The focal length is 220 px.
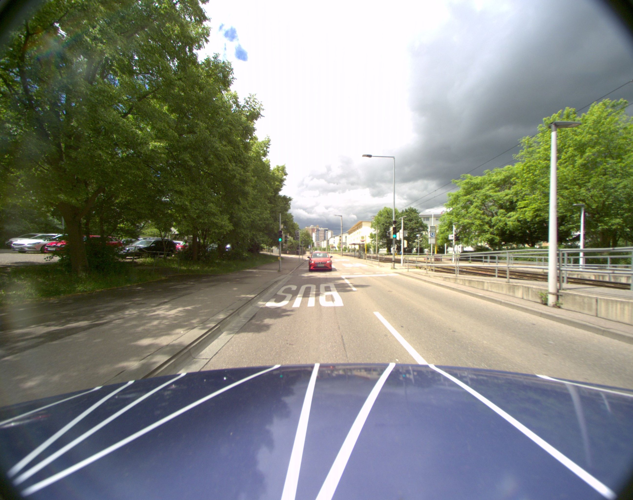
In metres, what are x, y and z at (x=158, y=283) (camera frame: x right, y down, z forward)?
(-7.22, 1.42, 10.09)

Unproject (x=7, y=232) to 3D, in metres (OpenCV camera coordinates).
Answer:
(-26.78, -1.72, 19.19)

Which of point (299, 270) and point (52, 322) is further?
point (299, 270)

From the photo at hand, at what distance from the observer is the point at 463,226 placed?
24.7 metres

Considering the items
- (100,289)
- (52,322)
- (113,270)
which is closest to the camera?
(52,322)

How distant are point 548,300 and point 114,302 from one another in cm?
1137

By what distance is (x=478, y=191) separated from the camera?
1121 inches

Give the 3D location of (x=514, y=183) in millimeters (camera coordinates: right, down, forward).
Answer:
(22279, -7820, 25202)

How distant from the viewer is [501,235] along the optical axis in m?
25.5

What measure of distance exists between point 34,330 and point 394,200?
1680 cm

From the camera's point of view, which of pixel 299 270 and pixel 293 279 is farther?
pixel 299 270

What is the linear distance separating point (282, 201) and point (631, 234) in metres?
28.3

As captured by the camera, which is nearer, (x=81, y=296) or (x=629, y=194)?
(x=81, y=296)

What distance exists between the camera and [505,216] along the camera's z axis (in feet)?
72.7

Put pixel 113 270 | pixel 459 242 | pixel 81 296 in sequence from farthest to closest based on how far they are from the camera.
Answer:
1. pixel 459 242
2. pixel 113 270
3. pixel 81 296

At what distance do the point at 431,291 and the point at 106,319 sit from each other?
10025mm

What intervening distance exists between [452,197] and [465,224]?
4916 millimetres

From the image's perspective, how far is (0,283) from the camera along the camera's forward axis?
7.01 meters

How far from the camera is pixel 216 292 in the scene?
806cm

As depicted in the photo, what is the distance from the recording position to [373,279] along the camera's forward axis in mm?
12785

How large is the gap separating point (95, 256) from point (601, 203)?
28.4 m

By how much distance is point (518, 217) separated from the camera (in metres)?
20.5

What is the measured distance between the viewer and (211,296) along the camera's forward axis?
7.37 metres
